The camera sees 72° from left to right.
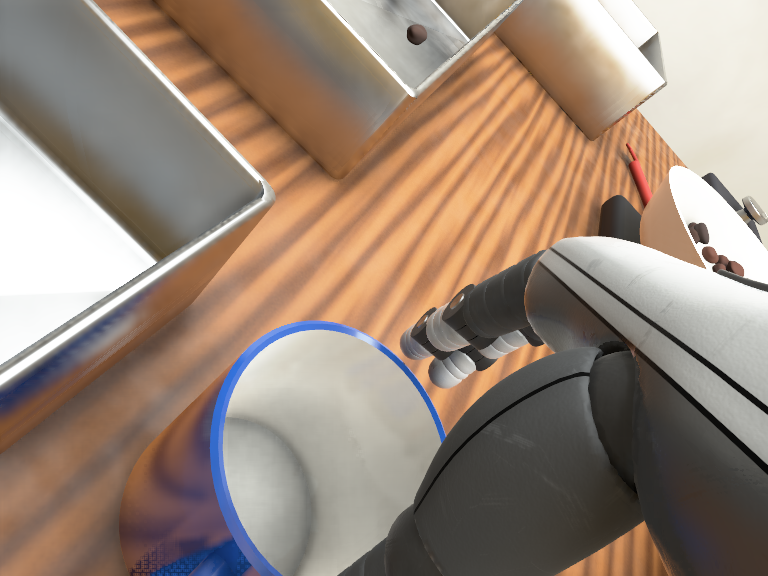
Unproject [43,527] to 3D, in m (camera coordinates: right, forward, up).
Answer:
(-0.120, 0.188, -0.084)

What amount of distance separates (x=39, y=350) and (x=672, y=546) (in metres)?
0.138

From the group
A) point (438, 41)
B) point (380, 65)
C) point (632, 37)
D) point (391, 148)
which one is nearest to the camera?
point (380, 65)

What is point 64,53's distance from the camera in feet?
0.701

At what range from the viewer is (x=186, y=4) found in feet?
1.148

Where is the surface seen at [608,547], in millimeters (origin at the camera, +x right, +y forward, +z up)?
(160, 379, -185)

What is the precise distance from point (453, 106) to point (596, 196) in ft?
0.908

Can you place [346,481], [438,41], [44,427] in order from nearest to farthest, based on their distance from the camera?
[44,427] < [346,481] < [438,41]

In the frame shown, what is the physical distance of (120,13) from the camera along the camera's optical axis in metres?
0.335

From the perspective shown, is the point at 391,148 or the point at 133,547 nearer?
the point at 133,547

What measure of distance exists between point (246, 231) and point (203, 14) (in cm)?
22.0

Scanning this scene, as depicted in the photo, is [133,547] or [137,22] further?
[137,22]

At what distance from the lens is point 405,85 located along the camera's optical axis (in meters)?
0.329

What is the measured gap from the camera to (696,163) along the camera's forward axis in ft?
6.657

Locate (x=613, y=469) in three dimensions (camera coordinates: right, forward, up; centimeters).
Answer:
(3.3, 7.6, -2.6)

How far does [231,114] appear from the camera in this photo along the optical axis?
13.93 inches

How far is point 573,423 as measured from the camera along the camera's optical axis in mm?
78

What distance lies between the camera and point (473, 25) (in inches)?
26.98

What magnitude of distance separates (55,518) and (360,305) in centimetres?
19.6

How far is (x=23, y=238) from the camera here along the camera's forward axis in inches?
8.80

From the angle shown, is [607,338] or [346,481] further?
[346,481]

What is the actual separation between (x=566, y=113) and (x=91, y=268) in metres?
0.780

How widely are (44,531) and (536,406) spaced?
7.47 inches
